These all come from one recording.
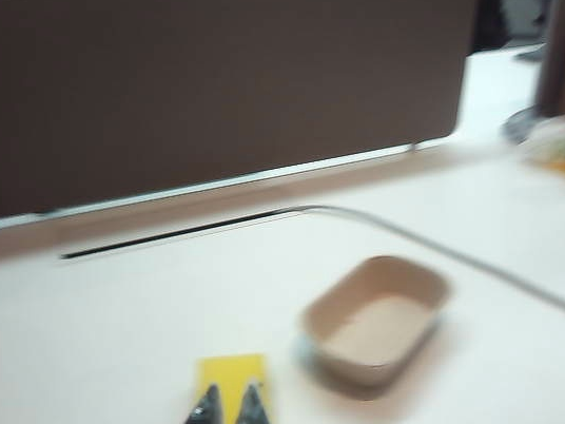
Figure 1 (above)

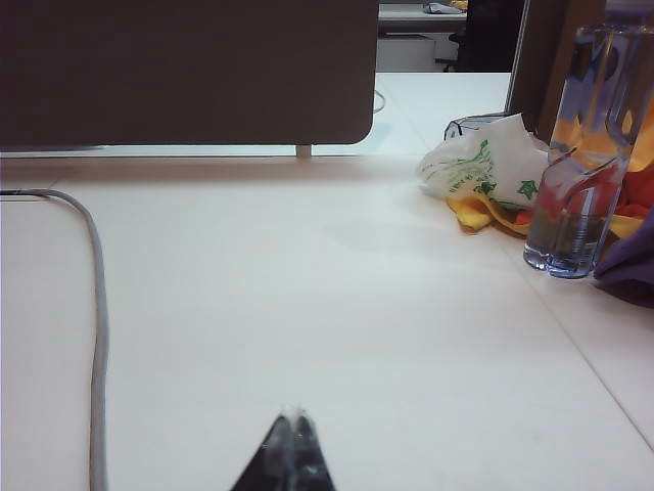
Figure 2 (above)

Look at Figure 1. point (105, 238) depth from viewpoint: 74.1 cm.
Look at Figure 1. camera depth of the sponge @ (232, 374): 45.7 cm.
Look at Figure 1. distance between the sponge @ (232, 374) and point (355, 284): 18.7 cm.
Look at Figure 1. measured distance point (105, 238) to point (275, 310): 31.9 cm.
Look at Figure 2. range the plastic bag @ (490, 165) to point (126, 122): 49.2 cm.
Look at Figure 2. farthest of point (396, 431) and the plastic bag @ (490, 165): The plastic bag @ (490, 165).
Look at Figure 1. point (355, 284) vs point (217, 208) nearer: Point (355, 284).
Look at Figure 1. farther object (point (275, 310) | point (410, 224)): Point (410, 224).
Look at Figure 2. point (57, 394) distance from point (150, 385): 5.7 cm.
